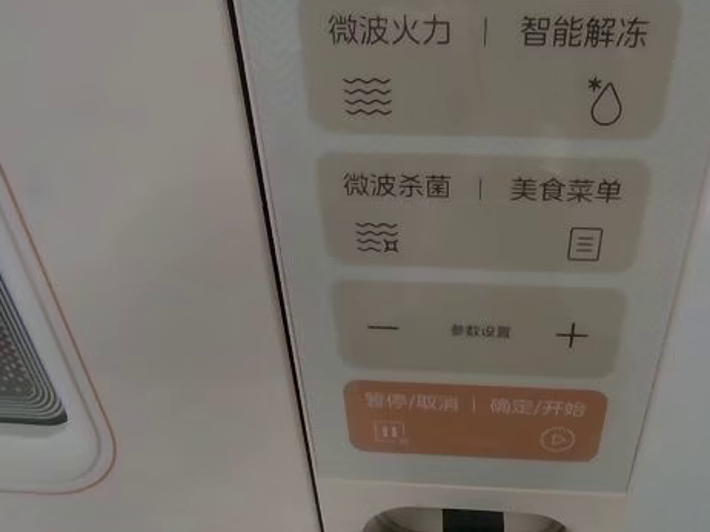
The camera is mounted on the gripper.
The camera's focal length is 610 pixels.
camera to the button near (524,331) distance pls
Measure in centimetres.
It's 12cm away.
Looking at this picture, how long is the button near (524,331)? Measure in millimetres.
It comes to about 58mm.
